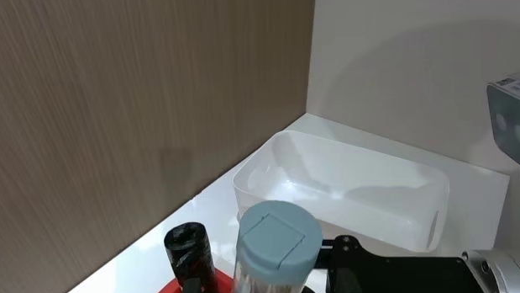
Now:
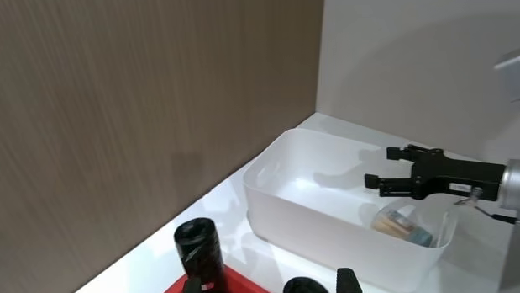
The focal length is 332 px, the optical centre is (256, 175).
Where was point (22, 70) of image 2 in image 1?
[7, 71]
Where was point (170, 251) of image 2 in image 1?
[161, 253]
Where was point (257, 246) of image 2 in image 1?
hidden
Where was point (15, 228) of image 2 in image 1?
[0, 232]
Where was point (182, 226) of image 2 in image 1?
[172, 231]
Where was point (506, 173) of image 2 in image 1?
moved
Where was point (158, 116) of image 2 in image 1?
[148, 117]
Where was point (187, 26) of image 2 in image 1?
[178, 27]
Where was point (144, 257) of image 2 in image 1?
[133, 259]
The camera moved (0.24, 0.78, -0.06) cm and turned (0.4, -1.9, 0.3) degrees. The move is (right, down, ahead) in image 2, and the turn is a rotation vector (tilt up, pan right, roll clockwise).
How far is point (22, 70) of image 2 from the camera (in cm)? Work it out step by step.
Match in image 1: (7, 71)
Lens distortion: small
Corrected for the turn = (7, 71) rotated by (-0.4, 1.9, -0.3) degrees = (24, 77)
Disparity in y = 77 - 70 = 7 px, too small to triangulate
Estimated depth ≈ 34.3 cm
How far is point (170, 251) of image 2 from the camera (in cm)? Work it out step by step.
Match in image 1: (161, 253)
Lens distortion: small
Corrected for the turn = (161, 253) rotated by (-0.4, 1.9, -0.3) degrees = (173, 255)
Disparity in y = 255 - 251 = 4 px, too small to triangulate
Estimated depth ≈ 56.0 cm
